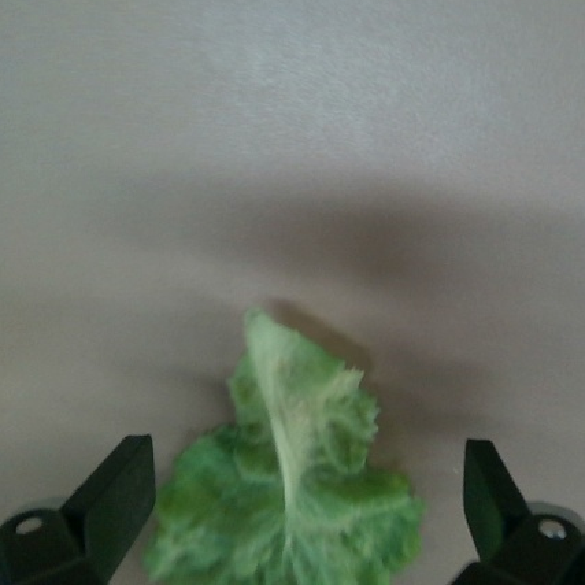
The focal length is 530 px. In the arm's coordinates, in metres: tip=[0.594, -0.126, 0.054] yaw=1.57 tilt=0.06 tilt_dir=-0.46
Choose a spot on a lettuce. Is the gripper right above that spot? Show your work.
Lettuce: pixel (273, 502)
Going straight down, the gripper lands at: (321, 402)
Error right in the picture ≈ -0.022 m
Error up in the picture ≈ -0.051 m
Picture right, in the arm's axes = (cos(yaw), sin(yaw)) = (cos(1.57), sin(1.57)) = (0.001, 1.000)
Picture up, in the arm's axes = (-sin(yaw), cos(yaw)) = (-1.000, 0.001)
Move = error right × picture right + error up × picture up = -0.022 × (0.001, 1.000) + (-0.051) × (-1.000, 0.001) = (0.051, -0.022) m
New position = tip + move = (0.594, -0.126) + (0.051, -0.022) = (0.645, -0.148) m
Distance to move = √(0.051² + (-0.022)²) = 0.056 m
Lined up (within 0.02 m)? 0.056 ≥ 0.02, so no
